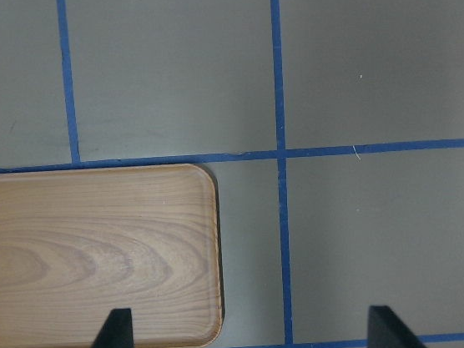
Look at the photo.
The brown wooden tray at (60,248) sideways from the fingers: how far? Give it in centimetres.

left: 20.4 centimetres

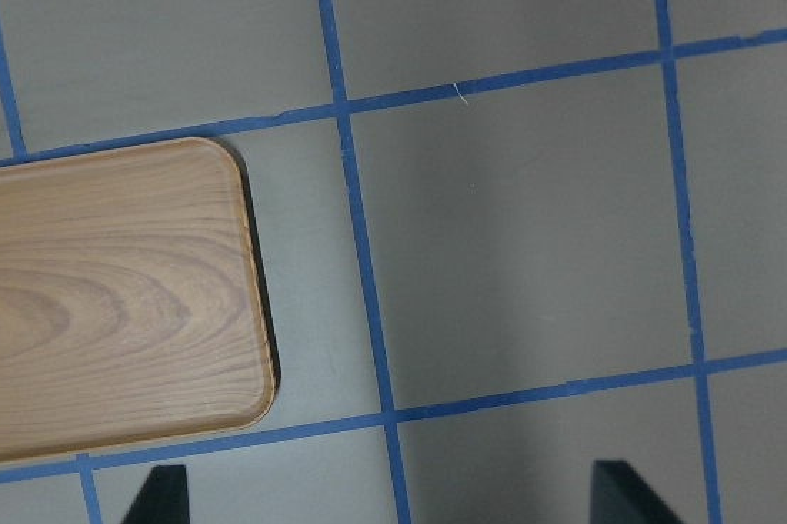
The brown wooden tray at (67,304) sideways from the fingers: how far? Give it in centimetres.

left: 21.8 centimetres

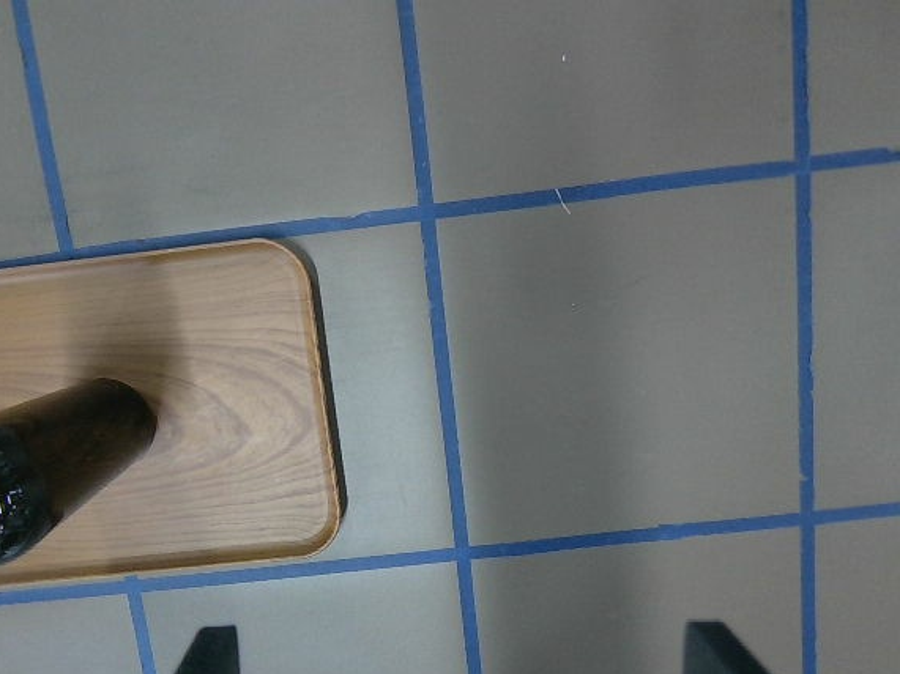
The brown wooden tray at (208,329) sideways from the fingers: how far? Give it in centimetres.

left: 14.5 centimetres

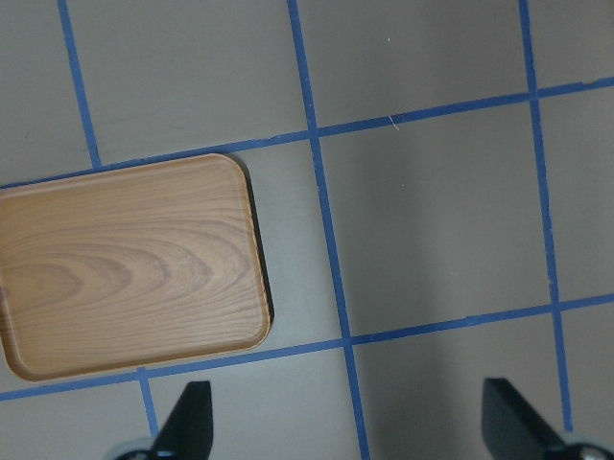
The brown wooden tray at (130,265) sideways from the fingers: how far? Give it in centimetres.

left: 21.8 centimetres

